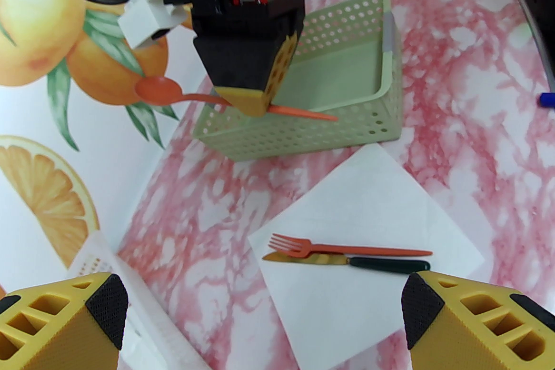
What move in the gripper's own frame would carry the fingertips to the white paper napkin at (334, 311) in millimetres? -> Right by 79 millimetres / down by 191 millimetres / forward by 101 millimetres
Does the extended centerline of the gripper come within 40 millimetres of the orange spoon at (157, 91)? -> No
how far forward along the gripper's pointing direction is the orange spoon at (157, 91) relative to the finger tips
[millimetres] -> About 197 millimetres
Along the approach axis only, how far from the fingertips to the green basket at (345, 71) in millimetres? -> About 394 millimetres
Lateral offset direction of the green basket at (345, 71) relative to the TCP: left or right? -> Right
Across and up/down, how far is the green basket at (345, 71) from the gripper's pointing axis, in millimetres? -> Right by 146 millimetres / down by 41 millimetres
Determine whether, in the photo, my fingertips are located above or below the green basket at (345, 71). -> Below
